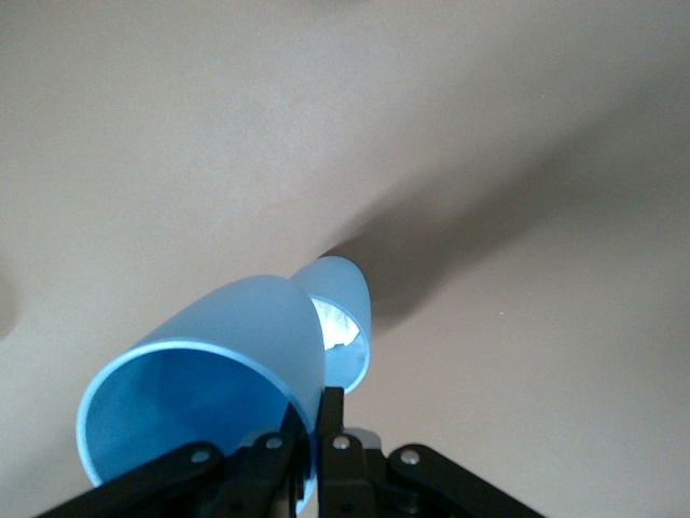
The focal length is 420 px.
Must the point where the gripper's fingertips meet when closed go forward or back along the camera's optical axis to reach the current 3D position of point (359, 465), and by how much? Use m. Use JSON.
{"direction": "back", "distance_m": 0.057}

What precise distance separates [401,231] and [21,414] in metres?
0.466

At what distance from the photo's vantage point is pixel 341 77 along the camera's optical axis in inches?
11.67

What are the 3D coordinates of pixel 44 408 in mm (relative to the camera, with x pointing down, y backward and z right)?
(161, -450, -330)

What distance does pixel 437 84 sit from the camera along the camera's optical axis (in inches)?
11.43

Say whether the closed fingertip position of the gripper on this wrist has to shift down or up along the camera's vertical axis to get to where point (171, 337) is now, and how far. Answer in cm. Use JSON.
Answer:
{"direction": "up", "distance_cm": 3.7}

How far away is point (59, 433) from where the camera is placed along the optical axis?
0.460 metres

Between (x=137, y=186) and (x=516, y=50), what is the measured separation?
0.307 meters

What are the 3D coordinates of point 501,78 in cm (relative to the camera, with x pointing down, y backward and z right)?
(-12.5, -28.4, 10.6)

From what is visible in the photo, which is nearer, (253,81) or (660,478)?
(253,81)

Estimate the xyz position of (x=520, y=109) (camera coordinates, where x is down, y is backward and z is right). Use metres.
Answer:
(-0.105, -0.289, 0.120)

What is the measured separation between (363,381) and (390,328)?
62mm

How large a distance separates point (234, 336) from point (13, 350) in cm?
43.5

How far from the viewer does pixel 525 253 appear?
12.75 inches

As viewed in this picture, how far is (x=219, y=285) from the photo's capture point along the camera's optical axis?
14.49 inches

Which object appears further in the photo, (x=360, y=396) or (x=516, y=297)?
(x=360, y=396)

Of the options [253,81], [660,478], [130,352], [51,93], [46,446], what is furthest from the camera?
[46,446]

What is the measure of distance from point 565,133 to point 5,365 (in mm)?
568

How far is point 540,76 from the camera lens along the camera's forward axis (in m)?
0.280

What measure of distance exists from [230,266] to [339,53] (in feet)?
0.626

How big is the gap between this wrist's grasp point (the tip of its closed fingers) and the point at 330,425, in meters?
0.037

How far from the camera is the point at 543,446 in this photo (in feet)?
1.262

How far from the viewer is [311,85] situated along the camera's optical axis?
30.1 cm

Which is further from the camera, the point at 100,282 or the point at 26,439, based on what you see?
the point at 26,439

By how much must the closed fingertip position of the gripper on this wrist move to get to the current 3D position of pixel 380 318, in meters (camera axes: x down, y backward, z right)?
(-0.010, -0.195, 0.039)

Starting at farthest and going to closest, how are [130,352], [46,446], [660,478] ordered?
[46,446] > [660,478] > [130,352]

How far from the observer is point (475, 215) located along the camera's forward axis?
0.319 metres
